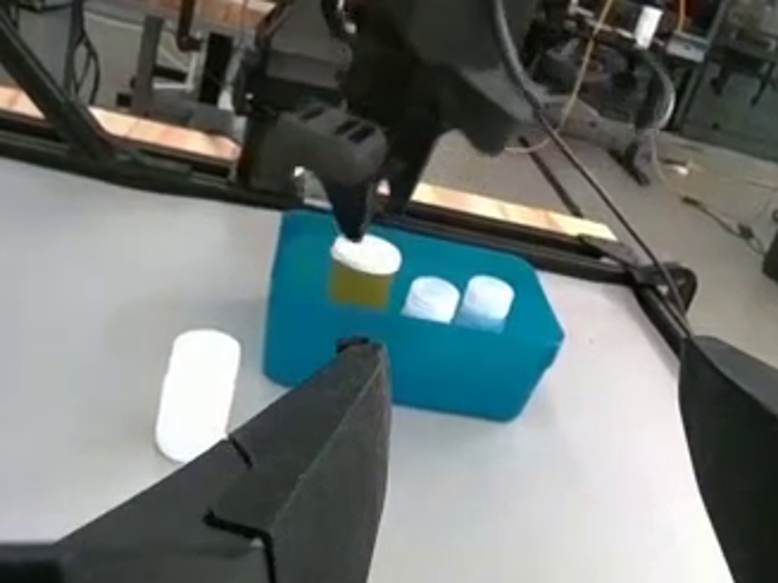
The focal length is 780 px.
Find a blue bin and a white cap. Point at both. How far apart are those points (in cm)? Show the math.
Blue bin: pixel (467, 372), depth ~ 50.2 cm
White cap: pixel (434, 296), depth ~ 51.8 cm
Offset across the image ~ 5.3 cm
Depth offset = 51.8 - 50.2 = 1.6 cm
Total distance = sqrt(offset across the image**2 + depth offset**2) = sqrt(5.3**2 + 1.6**2) = 5.5 cm
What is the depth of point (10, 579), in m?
0.033
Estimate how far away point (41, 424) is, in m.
0.397
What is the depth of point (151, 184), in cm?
69.0
